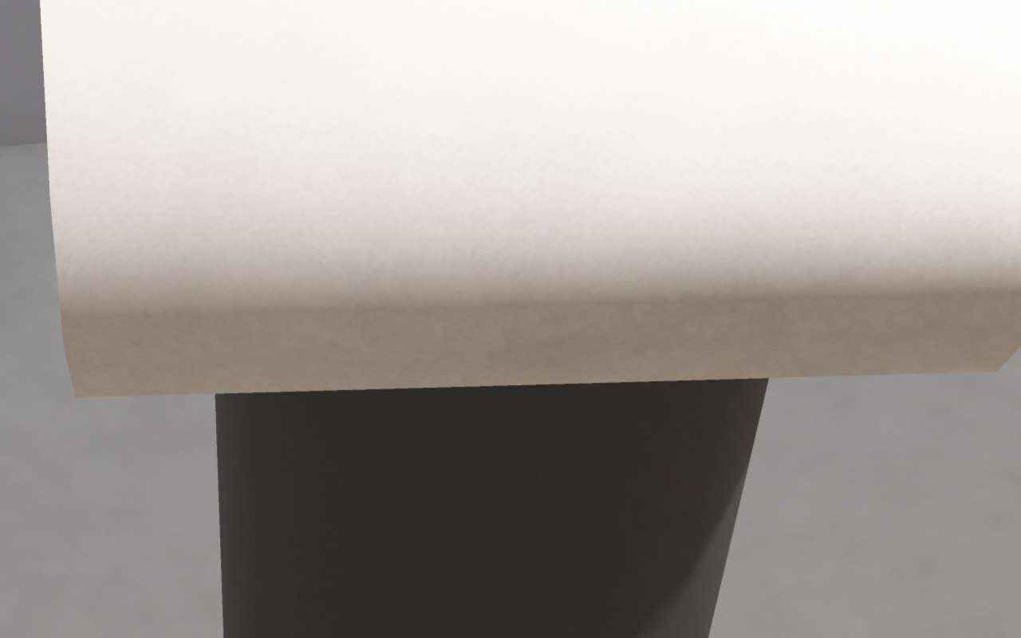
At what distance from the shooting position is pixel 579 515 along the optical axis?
38.3cm

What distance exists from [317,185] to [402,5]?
21 millimetres

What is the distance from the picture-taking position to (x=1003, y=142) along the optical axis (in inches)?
12.30

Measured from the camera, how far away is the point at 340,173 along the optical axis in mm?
307

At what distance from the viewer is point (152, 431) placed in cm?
249.4

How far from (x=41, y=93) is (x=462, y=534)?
8.219 feet

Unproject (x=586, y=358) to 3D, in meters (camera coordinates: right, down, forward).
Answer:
(0.009, 0.005, 0.338)

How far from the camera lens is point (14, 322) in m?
2.62

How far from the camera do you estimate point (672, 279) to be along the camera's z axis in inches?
12.66

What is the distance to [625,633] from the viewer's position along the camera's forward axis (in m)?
0.42

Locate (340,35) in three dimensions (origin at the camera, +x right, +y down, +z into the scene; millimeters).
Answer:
(-17, -29, 301)

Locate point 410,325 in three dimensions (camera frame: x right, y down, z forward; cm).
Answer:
(-1.1, 0.1, 32.4)

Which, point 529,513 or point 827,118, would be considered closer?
point 827,118

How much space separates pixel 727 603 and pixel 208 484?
0.44m

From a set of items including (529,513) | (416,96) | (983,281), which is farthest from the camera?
(529,513)

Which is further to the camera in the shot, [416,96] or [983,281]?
[983,281]

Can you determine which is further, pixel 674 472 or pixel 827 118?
pixel 674 472

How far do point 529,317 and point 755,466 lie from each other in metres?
2.17

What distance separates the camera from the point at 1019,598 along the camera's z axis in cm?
235.0

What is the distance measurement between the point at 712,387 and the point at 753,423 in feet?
0.11

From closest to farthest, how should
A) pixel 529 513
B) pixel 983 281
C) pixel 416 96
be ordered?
1. pixel 416 96
2. pixel 983 281
3. pixel 529 513

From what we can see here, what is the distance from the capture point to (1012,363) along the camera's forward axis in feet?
8.59
